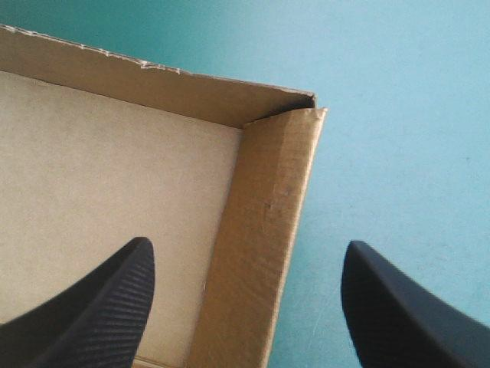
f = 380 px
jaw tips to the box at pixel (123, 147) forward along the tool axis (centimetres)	16
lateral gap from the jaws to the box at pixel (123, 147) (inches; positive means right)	-4
